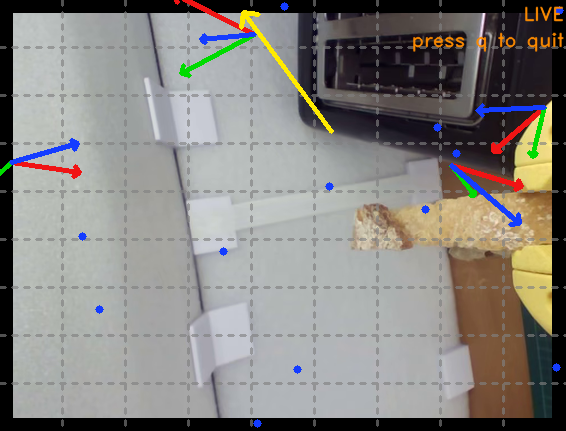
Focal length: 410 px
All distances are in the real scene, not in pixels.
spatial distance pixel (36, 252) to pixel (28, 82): 14 cm
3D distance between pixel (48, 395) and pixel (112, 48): 33 cm
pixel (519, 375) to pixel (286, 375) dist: 38 cm
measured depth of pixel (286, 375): 59 cm
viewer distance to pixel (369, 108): 45 cm
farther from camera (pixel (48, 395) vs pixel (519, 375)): pixel (519, 375)
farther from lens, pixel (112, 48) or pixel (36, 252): pixel (112, 48)
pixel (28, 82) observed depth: 35 cm
